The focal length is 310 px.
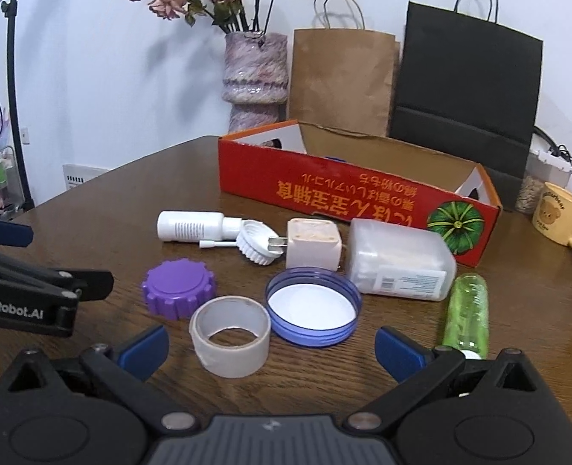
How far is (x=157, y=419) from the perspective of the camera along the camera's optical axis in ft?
0.171

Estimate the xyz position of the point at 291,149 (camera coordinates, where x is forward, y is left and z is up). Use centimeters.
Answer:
(53.6, -1.0, 14.4)

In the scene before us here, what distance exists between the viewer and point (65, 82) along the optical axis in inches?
34.96

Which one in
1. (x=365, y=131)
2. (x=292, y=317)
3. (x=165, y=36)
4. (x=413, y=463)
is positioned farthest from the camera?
(x=165, y=36)

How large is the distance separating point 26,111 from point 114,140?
0.720 m

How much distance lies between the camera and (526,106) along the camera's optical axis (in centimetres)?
39.1

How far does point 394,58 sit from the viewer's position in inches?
20.11

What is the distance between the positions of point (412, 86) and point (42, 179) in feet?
5.125

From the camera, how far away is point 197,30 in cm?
66.6

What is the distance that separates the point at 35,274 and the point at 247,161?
28.8 cm

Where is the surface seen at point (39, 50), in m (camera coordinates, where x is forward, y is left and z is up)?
(0.870, 1.030, 0.806)

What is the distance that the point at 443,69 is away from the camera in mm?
436

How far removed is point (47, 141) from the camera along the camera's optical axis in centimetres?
106.0

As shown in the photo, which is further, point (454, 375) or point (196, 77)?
point (196, 77)

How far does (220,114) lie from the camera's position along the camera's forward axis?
2.452 ft

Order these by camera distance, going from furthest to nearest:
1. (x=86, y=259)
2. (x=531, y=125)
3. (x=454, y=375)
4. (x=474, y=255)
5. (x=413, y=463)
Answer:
1. (x=531, y=125)
2. (x=474, y=255)
3. (x=86, y=259)
4. (x=454, y=375)
5. (x=413, y=463)

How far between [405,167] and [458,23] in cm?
28.6

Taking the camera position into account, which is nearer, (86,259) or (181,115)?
(86,259)

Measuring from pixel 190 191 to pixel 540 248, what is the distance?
515mm

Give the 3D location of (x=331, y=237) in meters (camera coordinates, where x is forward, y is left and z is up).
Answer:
(0.256, -0.037, -0.004)

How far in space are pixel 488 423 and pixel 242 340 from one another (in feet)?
0.527

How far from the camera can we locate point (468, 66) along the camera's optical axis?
415mm
